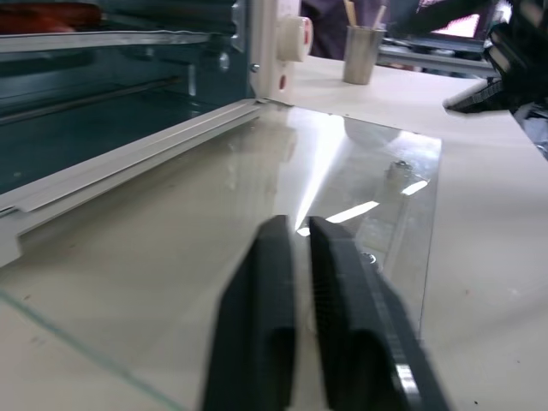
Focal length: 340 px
> Estimate depth: the surface at (355, 116). I need it in centimeters.
about 39.2 cm
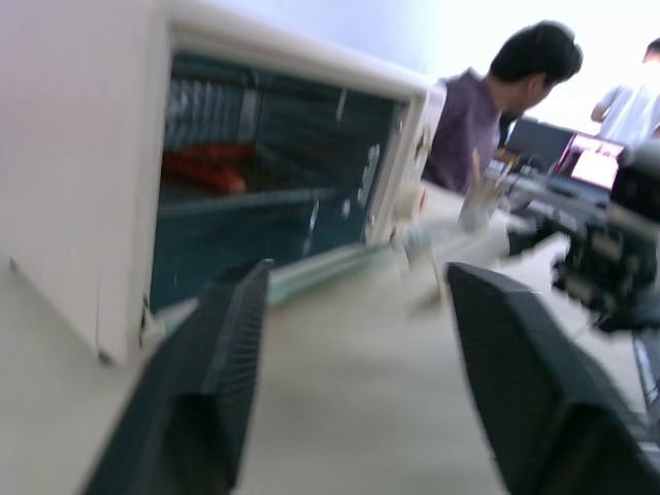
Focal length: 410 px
> Estimate depth: the surface at (125, 46). I need it in centimeters.
about 16.1 cm
